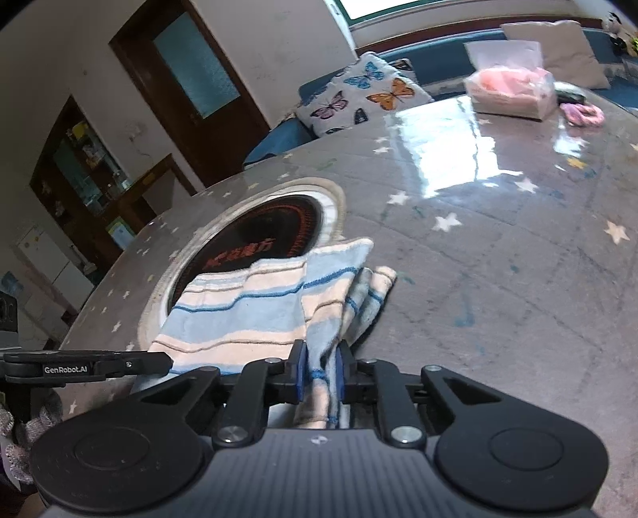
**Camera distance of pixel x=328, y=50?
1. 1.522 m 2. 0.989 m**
1. 1.522 m

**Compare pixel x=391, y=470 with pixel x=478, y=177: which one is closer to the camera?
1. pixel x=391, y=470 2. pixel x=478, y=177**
1. pixel x=391, y=470

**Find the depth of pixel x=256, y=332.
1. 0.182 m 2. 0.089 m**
1. 0.182 m

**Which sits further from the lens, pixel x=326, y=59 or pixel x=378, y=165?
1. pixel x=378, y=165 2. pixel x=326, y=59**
2. pixel x=326, y=59

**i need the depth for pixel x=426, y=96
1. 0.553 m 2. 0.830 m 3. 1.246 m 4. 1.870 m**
3. 1.246 m

